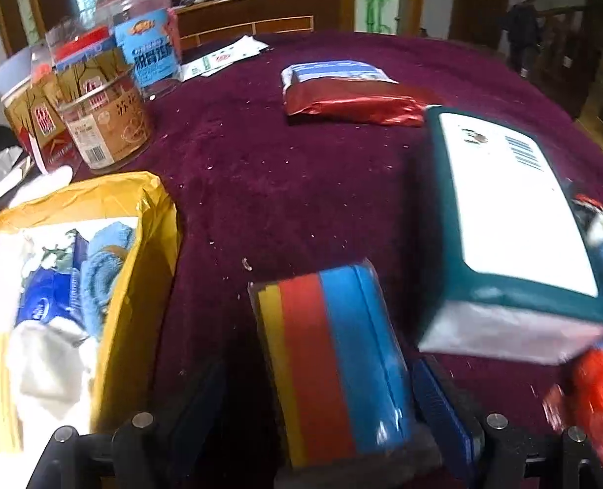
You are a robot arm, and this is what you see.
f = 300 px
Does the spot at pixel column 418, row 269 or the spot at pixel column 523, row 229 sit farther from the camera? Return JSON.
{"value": "spot at pixel column 418, row 269"}

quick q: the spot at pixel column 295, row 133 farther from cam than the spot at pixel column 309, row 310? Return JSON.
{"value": true}

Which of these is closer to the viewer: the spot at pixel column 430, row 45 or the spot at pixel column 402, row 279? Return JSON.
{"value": "spot at pixel column 402, row 279"}

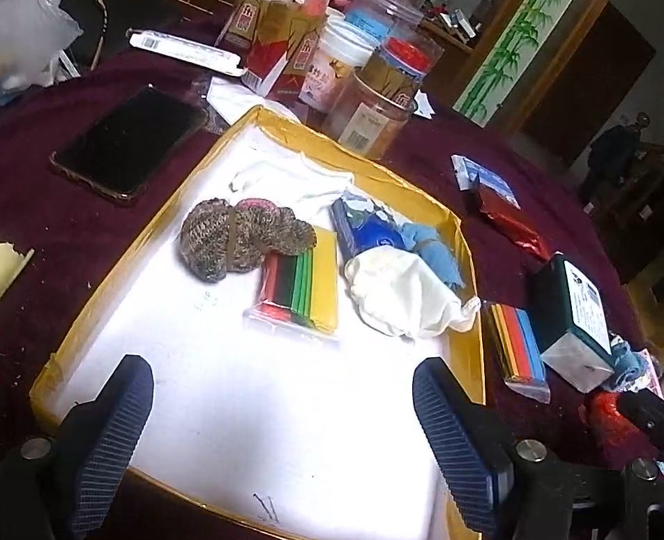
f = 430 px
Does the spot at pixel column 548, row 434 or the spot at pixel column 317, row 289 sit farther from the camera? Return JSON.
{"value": "spot at pixel column 548, row 434"}

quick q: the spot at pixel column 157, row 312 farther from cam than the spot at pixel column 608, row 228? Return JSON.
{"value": false}

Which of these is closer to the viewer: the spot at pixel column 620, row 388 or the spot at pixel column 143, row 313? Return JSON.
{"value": "spot at pixel column 143, row 313"}

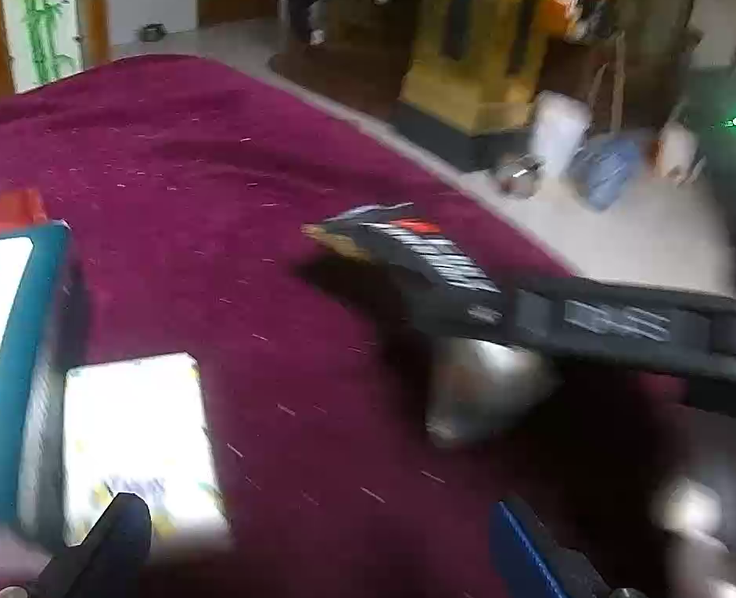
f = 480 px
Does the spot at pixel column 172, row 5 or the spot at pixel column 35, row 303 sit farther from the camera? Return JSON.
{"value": "spot at pixel column 172, row 5"}

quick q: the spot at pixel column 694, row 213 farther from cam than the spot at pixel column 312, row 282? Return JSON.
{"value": true}

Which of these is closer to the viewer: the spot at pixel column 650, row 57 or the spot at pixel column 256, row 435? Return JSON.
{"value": "spot at pixel column 256, row 435"}

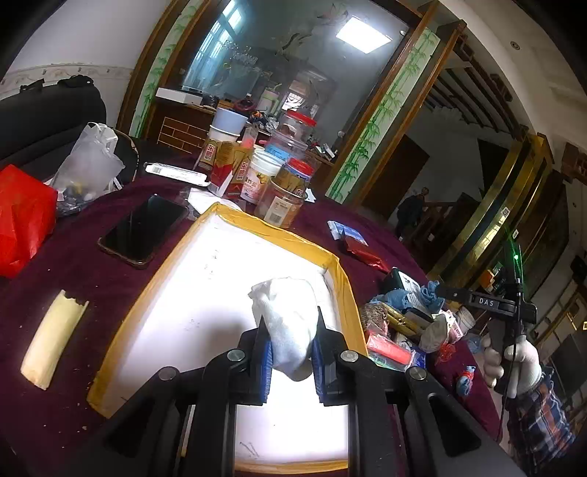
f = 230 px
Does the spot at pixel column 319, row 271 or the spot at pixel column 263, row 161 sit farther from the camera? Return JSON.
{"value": "spot at pixel column 263, row 161"}

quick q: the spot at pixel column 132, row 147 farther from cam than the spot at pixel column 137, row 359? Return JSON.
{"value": true}

